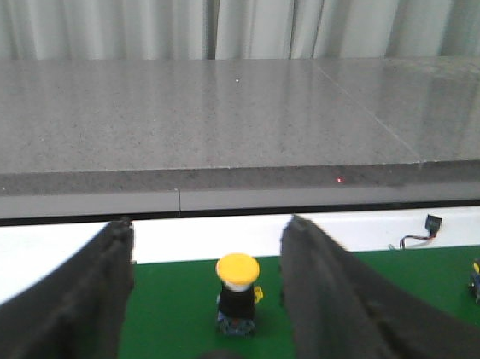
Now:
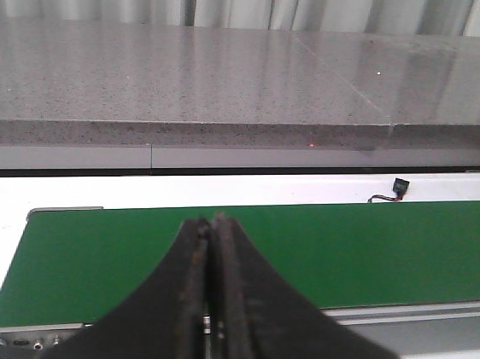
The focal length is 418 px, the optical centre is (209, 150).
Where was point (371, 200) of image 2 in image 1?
[403, 241]
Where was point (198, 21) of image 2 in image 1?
[219, 53]
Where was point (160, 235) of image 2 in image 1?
[194, 292]
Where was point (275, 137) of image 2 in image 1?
[302, 178]
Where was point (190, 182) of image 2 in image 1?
[218, 224]
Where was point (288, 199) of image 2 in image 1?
hidden
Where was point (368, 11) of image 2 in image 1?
[389, 36]
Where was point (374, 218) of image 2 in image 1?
[408, 267]
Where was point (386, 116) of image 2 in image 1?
[414, 152]
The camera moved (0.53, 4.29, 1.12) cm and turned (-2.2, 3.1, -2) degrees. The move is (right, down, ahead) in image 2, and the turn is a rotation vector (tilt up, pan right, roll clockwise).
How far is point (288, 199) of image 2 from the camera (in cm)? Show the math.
Same point in image 1: hidden, so can't triangulate
Depth by eye ≈ 62.4 cm
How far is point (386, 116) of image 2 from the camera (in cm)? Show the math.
Same point in image 1: (414, 152)
Lens distortion: small
With the camera's turn undone = (414, 152) rotated by (2.2, -3.1, 2) degrees = (387, 143)
Parallax in y = 143 − 116 = 27 px
Pixels from centre = 143 − 150 = -7 px
Depth = (focal length × move down − pixels from centre × move ahead) / parallax = (418 × 4.29 − (-7) × 1.12) / 27 = (1793.22 − (-7.84)) / 27 = 1801.06 / 27 = 66.7 cm
